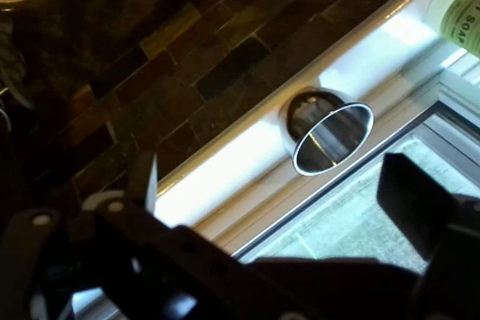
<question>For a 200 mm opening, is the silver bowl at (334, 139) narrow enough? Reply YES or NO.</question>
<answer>YES.</answer>
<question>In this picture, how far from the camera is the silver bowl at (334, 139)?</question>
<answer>About 17 in.</answer>
